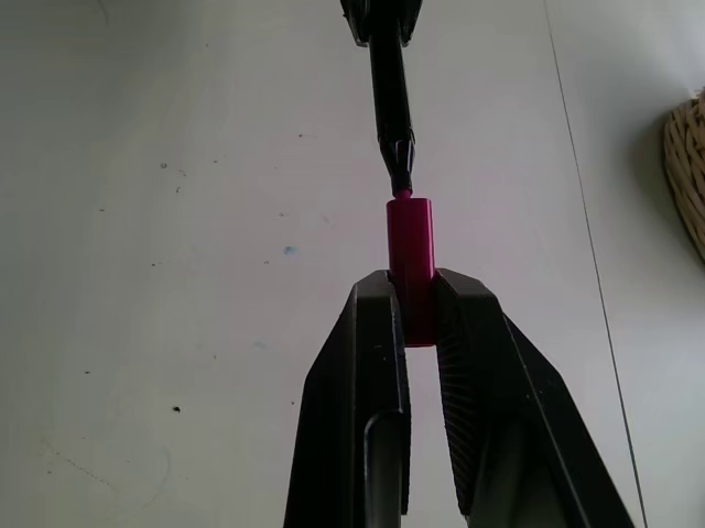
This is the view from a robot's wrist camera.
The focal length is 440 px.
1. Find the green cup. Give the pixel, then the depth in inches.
not in frame
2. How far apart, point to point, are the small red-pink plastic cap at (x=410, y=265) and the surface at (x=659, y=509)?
approximately 9.8 inches
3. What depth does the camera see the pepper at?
not in frame
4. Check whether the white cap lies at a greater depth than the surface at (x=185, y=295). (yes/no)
not in the image
